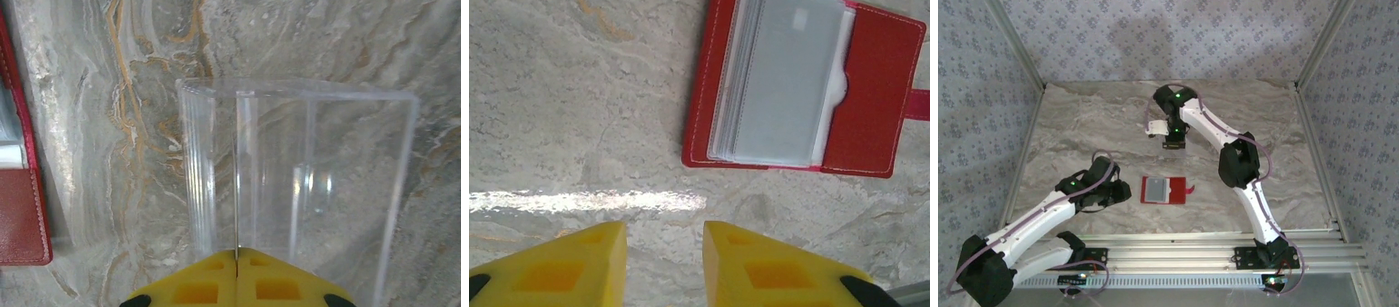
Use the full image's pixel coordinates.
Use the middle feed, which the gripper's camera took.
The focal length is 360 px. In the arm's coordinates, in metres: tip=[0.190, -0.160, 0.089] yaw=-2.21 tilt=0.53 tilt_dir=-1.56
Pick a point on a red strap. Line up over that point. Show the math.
Red strap: pixel (929, 105)
Spot straight below the gripper: (592, 161)
Error right in the image ≈ 0.228 m
Error up in the image ≈ 0.016 m
Image right, in the arm's axes = (cos(yaw), sin(yaw)) = (cos(-2.21), sin(-2.21)) = (-0.597, -0.803)
Image up, in the arm's axes = (-sin(yaw), cos(yaw)) = (0.803, -0.597)
Move = error right · image right + error up · image up = 0.228 · (-0.597, -0.803) + 0.016 · (0.803, -0.597) = (-0.123, -0.193) m
Target = tip + move = (0.190, -0.160) + (-0.123, -0.193) = (0.067, -0.353) m
Distance to move = √((-0.123)² + (-0.193)²) = 0.229 m
Lined up before moving (within 0.02 m)? 0.229 ≥ 0.02, so no
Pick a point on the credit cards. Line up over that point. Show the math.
Credit cards: pixel (787, 75)
Spot straight below the gripper: (592, 161)
Error right in the image ≈ 0.102 m
Error up in the image ≈ 0.039 m
Image right, in the arm's axes = (cos(yaw), sin(yaw)) = (cos(-2.21), sin(-2.21)) = (-0.597, -0.803)
Image up, in the arm's axes = (-sin(yaw), cos(yaw)) = (0.803, -0.597)
Move = error right · image right + error up · image up = 0.102 · (-0.597, -0.803) + 0.039 · (0.803, -0.597) = (-0.030, -0.105) m
Target = tip + move = (0.190, -0.160) + (-0.030, -0.105) = (0.160, -0.265) m
Distance to move = √((-0.030)² + (-0.105)²) = 0.109 m
Lined up before moving (within 0.02 m)? 0.109 ≥ 0.02, so no
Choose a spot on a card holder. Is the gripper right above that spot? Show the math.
Card holder: pixel (877, 98)
Spot straight below the gripper: (592, 161)
Error right in the image ≈ 0.179 m
Error up in the image ≈ 0.022 m
Image right, in the arm's axes = (cos(yaw), sin(yaw)) = (cos(-2.21), sin(-2.21)) = (-0.597, -0.803)
Image up, in the arm's axes = (-sin(yaw), cos(yaw)) = (0.803, -0.597)
Move = error right · image right + error up · image up = 0.179 · (-0.597, -0.803) + 0.022 · (0.803, -0.597) = (-0.089, -0.157) m
Target = tip + move = (0.190, -0.160) + (-0.089, -0.157) = (0.101, -0.317) m
Distance to move = √((-0.089)² + (-0.157)²) = 0.180 m
Lined up (within 0.02 m)? 0.180 ≥ 0.02, so no
